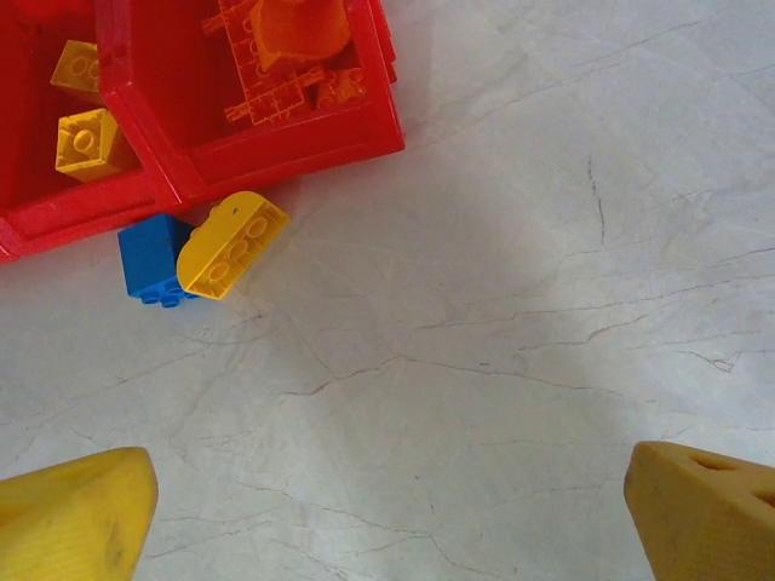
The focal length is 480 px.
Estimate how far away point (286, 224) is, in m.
0.27
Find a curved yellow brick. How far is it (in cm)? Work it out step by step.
Pixel: (233, 245)
Edges: (185, 290), (265, 198)
Size in the image = sqrt((265 - 185)**2 + (290 - 198)**2) = 122 px
Actual size ~ 6.4 cm
Depth = focal length * actual size / size in the image = 480 * 6.4 / 122 = 25.2 cm
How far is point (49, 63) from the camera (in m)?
0.32
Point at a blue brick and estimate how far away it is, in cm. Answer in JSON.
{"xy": [153, 257], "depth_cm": 25.4}
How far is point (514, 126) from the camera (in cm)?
24.8
